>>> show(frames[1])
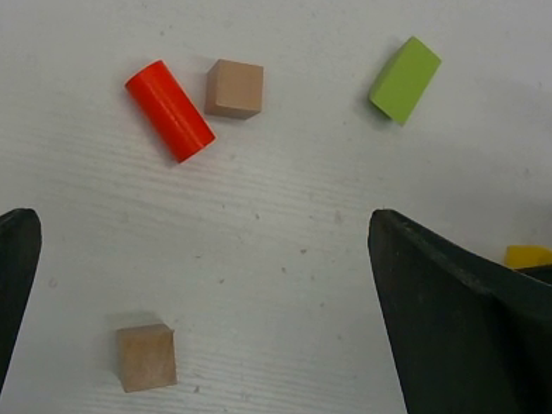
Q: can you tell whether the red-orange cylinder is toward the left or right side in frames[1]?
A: left
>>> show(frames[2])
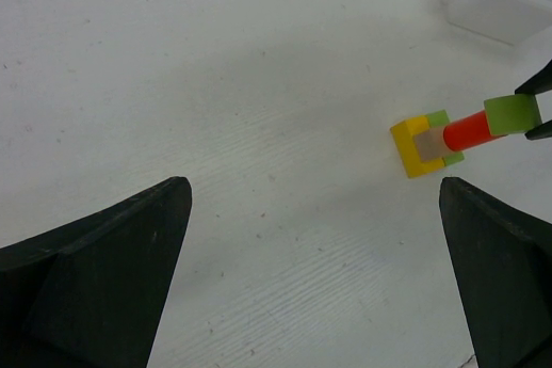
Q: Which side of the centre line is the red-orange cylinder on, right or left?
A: right
